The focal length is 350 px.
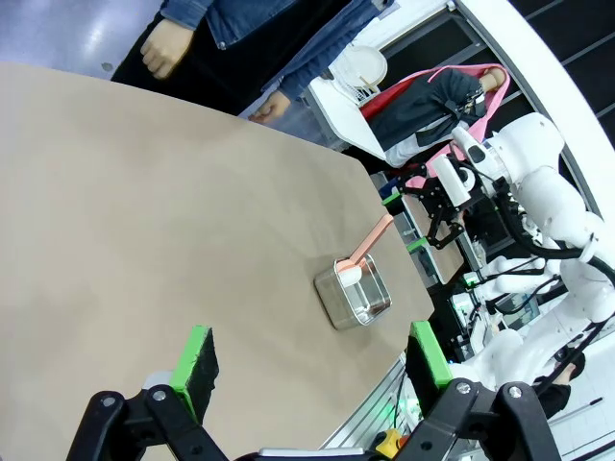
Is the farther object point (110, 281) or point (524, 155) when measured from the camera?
point (524, 155)

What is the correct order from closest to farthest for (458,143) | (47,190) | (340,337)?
(47,190) → (458,143) → (340,337)

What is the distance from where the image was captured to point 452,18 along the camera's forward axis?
435.0cm

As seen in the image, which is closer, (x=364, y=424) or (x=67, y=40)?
(x=364, y=424)

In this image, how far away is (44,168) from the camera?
0.977 feet

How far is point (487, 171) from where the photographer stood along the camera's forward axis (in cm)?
49.4

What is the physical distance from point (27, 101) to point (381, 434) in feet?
3.17

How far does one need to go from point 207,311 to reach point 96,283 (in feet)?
0.46

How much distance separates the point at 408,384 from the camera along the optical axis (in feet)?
3.26

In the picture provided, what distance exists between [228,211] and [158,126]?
0.565ft

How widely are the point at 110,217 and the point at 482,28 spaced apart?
17.562 ft

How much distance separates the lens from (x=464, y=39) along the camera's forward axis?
4316 millimetres

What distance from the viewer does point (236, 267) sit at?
0.48 m

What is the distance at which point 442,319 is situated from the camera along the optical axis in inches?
72.63

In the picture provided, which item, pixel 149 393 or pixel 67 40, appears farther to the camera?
pixel 67 40

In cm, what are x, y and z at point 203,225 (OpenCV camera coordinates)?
(-14.2, -1.5, 46.6)

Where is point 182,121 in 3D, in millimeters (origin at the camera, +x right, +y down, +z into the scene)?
(-205, -188, 529)

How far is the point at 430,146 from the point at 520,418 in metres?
2.05

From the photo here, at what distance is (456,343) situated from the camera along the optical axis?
1.79 meters

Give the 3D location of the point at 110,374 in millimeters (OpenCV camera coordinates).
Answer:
(-181, 127, 269)

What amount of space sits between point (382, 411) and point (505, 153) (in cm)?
72.3

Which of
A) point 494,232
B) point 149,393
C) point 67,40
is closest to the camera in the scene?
point 149,393

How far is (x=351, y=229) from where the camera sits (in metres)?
0.87
